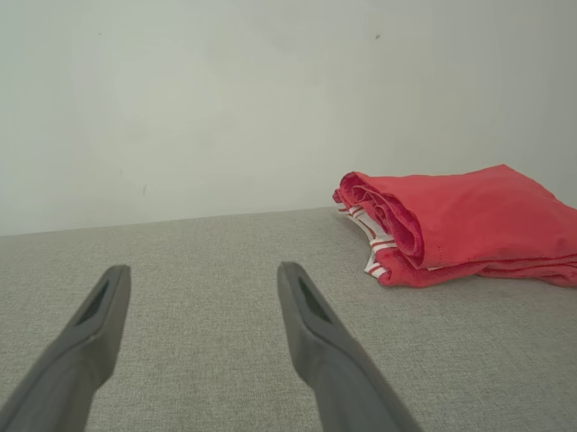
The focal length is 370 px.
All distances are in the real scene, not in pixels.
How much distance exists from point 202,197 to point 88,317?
0.580 meters

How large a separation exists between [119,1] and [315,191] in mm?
419

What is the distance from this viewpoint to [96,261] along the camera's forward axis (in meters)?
0.356

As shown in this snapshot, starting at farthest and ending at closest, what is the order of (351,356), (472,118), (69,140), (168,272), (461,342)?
(472,118)
(69,140)
(168,272)
(461,342)
(351,356)

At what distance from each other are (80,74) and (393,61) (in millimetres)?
480

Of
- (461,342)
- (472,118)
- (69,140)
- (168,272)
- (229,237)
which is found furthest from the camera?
(472,118)

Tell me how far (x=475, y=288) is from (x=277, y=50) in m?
0.442

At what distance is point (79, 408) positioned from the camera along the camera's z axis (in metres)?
0.062

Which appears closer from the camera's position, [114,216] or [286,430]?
[286,430]

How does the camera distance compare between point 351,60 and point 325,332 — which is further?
point 351,60

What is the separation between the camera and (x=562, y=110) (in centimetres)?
70.6

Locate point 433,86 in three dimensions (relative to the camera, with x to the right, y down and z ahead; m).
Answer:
(0.222, -0.201, 0.658)

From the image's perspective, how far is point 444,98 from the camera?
0.666 m

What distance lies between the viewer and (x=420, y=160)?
0.694 m

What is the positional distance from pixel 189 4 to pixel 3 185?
0.427 meters

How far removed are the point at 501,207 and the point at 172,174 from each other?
0.469 metres

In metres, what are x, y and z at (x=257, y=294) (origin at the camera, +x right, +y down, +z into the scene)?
(-0.025, 0.066, 0.305)

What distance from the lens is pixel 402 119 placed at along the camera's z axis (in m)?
0.665

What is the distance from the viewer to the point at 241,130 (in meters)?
0.623

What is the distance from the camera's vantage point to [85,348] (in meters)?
0.070

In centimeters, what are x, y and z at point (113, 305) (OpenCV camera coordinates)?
(-4.3, 2.2, 8.5)

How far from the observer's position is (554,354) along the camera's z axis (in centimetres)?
26.6

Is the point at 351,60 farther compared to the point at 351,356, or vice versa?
the point at 351,60
